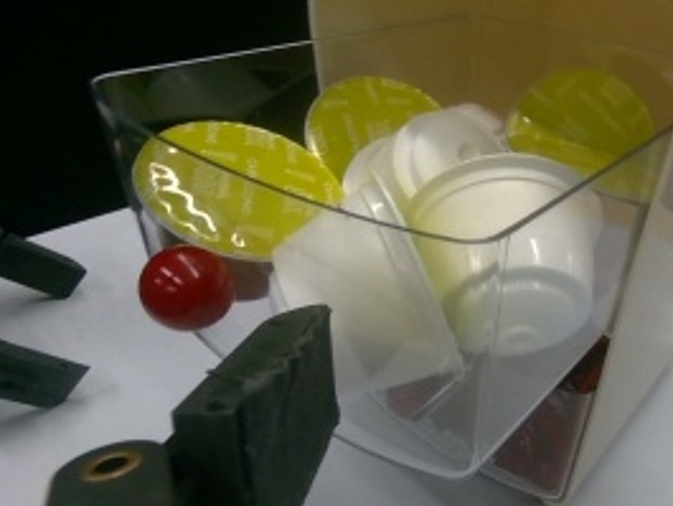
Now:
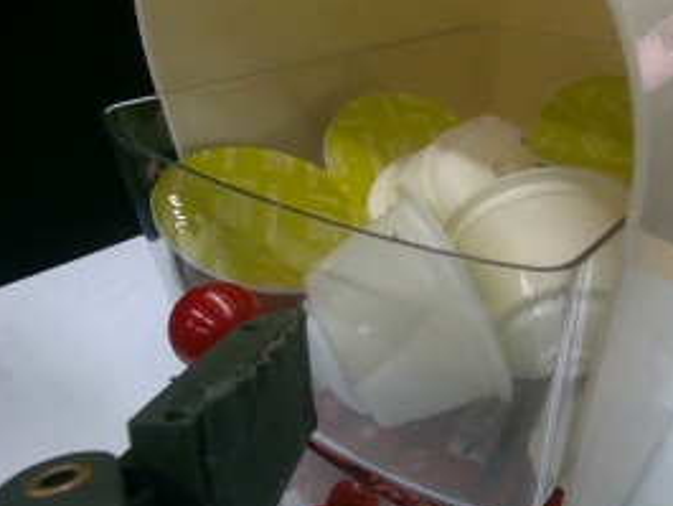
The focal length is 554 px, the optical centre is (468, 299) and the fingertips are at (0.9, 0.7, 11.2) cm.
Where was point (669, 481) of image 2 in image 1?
[670, 400]
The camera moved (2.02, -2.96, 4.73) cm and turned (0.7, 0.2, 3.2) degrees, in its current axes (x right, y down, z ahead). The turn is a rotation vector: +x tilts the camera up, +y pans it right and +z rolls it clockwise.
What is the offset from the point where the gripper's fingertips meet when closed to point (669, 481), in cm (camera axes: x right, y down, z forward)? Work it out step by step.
In image 1: (670, 400)
Lens distortion: small
Corrected for the turn = (670, 400) rotated by (-0.7, -0.2, -3.2) degrees = (674, 395)
Shift in y = 395 - 481 = -86 px
Pixels from centre = 395 - 299 = 96 px
Depth = (focal length · move down - pixels from centre · move ahead) / shift = (554 · (-2.96) - 96 · 4.73) / (-86) = (-1639.84 - 454.08) / (-86) = -2093.92 / (-86) = 24.3 cm
Right of the camera = (x - centre x) · depth / focal length = (669 - 468) · 24.3 / 554 = 8.8 cm
Down from the camera = (y - centre y) · depth / focal length = (481 - 299) · 24.3 / 554 = 8.0 cm
From the fingertips = (right, down, depth) - fingertips = (8.8, 8.0, 24.3) - (0.9, 0.7, 11.2) = (7.9, 7.3, 13.1) cm
Between the fingers? no
